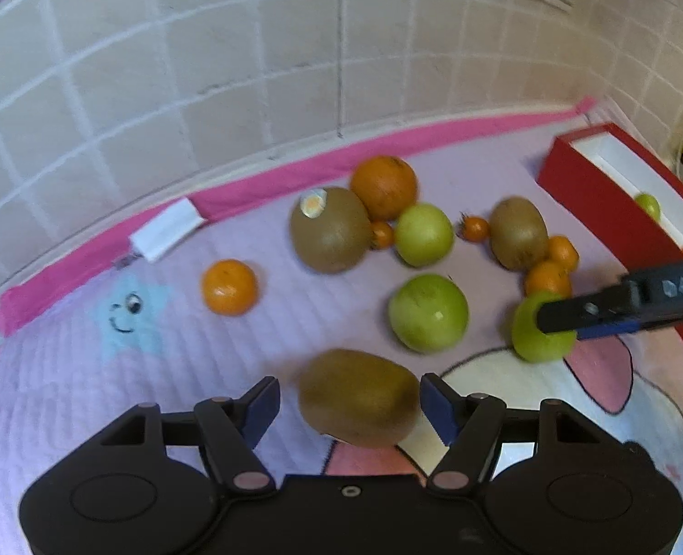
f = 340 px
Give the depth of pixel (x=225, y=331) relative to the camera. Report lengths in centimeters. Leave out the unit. 22.2
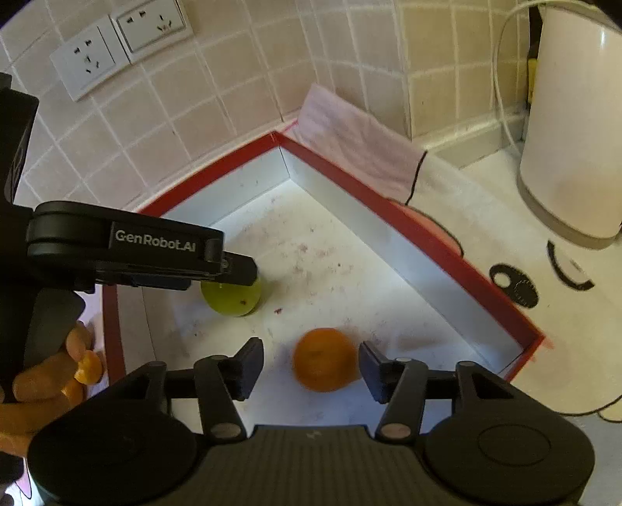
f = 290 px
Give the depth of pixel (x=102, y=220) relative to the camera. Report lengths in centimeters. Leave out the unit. 8.6
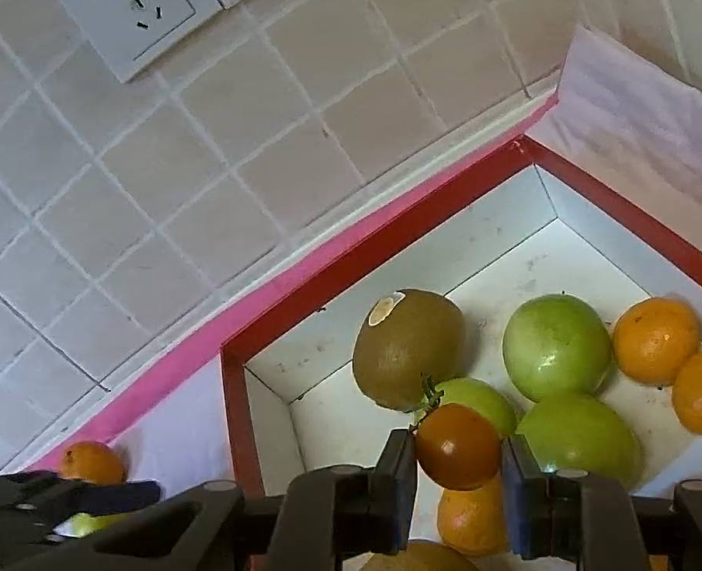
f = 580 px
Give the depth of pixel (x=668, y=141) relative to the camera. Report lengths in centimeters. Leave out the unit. 30.1
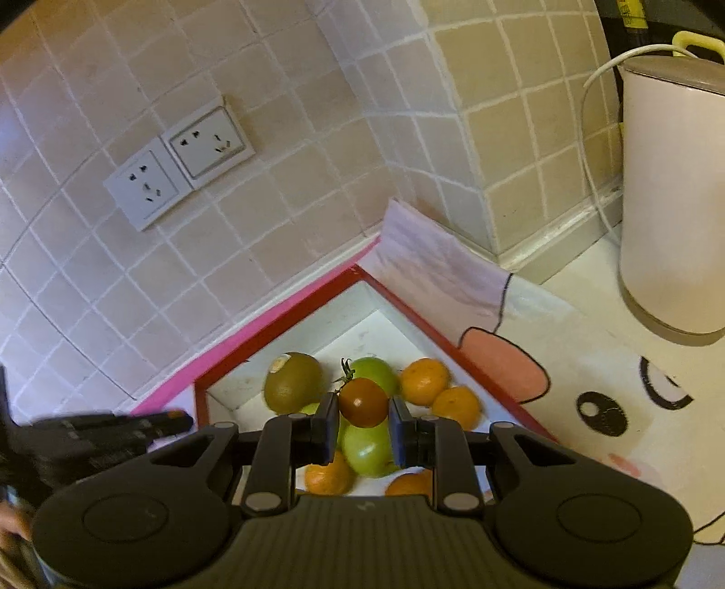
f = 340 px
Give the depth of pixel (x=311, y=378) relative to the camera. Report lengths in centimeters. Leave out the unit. 31.1
